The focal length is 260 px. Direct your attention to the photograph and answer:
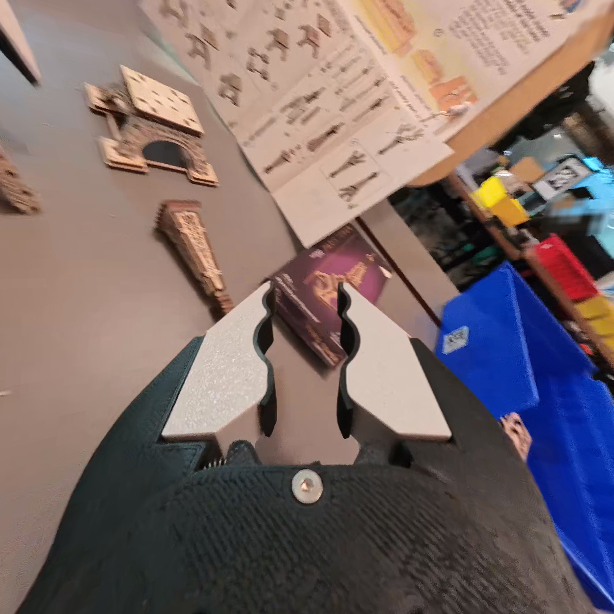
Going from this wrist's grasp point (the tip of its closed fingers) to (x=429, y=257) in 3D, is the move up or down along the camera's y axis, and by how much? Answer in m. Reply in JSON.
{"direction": "up", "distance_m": 0.080}

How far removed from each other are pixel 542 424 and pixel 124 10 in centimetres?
73.8

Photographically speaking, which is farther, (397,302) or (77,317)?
(397,302)

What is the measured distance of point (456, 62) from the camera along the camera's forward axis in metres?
0.27

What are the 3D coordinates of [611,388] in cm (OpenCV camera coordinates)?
(157.4, 42.3, 133.3)

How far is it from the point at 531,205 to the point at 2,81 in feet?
9.94

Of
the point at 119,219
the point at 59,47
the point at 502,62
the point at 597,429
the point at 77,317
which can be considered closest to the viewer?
the point at 77,317

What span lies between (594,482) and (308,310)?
14.46 inches

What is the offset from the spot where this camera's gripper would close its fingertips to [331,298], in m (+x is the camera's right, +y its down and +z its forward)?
(0.022, 0.007, 0.084)

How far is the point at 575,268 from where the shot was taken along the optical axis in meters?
1.21

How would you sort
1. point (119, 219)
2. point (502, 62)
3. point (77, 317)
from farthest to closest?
point (502, 62) > point (119, 219) > point (77, 317)

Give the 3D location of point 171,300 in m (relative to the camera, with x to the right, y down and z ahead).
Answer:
(-0.088, -0.004, 0.168)

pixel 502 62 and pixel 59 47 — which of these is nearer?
pixel 59 47

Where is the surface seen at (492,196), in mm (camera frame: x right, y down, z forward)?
(1035, -615, 1433)

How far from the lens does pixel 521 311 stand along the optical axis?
15.32 inches

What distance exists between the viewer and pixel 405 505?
1.86 inches

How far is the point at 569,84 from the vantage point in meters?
1.56

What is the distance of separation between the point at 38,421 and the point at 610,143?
23.412 ft

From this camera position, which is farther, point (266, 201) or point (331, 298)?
point (266, 201)

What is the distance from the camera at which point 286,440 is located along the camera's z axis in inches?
6.62

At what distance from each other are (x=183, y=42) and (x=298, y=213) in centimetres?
24.1

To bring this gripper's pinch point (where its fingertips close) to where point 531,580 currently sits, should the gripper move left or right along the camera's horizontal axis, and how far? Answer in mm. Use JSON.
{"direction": "right", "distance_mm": 34}

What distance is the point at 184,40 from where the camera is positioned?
29.2 cm

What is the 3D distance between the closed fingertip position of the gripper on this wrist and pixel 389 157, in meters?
0.19

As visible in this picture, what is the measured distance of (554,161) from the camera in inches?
175.29

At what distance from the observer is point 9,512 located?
9.5 centimetres

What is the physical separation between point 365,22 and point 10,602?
1.569 feet
